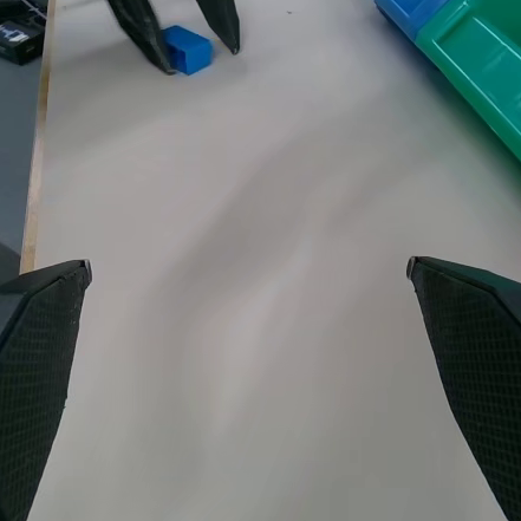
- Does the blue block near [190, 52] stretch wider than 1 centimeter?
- yes
